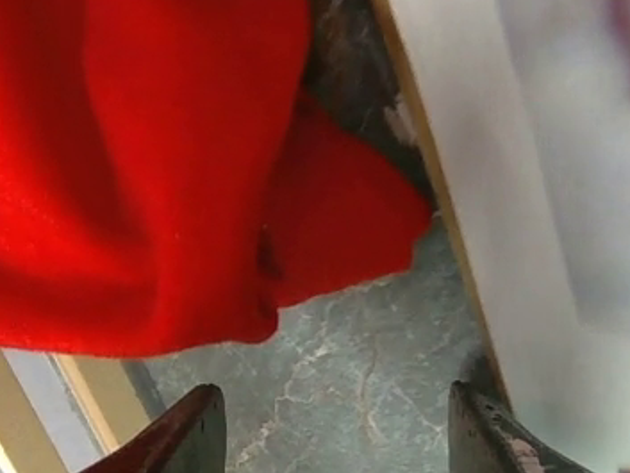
Camera distance of pixel (464,265)? The camera is 0.135 m from pixel (464,265).
I need to know which is nearer the camera, pixel (339,466) or pixel (136,366). Pixel (339,466) sits closer.
please estimate depth for pixel (339,409) Depth: 0.174 m.
Please verify whether the lens is less than 0.1 m from pixel (82,441). (yes/no) No
